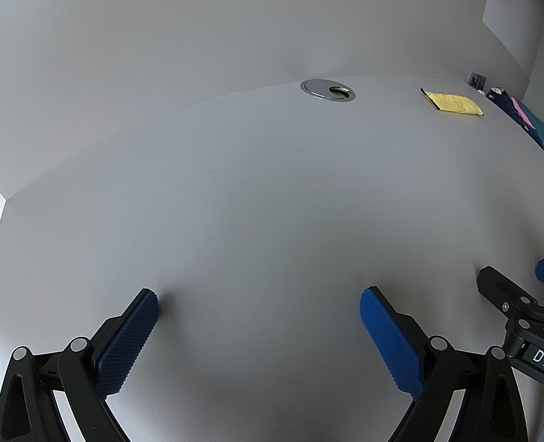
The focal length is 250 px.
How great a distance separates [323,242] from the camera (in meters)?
0.140

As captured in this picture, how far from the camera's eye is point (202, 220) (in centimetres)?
14.7

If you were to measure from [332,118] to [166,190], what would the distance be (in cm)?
16.0

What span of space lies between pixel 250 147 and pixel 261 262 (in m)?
0.098

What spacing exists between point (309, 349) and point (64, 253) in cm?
17.3

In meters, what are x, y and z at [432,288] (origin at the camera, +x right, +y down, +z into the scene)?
(0.098, 0.039, 0.122)

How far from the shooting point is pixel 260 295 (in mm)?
121

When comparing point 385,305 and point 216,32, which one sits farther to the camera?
point 216,32

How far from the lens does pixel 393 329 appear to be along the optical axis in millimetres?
79

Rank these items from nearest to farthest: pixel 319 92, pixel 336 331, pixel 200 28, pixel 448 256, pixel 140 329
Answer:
pixel 140 329 → pixel 336 331 → pixel 448 256 → pixel 200 28 → pixel 319 92

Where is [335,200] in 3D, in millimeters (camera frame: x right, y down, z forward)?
(41, -13, 158)

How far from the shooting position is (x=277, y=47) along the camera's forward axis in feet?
0.715

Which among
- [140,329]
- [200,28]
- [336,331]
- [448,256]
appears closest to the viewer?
[140,329]

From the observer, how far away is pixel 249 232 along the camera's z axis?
14.3 cm

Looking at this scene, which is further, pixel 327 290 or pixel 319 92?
pixel 319 92

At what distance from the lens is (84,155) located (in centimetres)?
19.2

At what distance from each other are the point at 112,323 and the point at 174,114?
210 mm

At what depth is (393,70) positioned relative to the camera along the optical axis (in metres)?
0.306

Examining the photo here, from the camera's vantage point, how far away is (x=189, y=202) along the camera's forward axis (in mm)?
155

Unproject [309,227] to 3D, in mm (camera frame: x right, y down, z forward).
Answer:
(22, 4, 145)

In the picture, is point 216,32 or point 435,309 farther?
point 216,32

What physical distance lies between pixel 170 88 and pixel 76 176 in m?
0.125

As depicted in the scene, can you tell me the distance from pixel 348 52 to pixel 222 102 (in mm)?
179
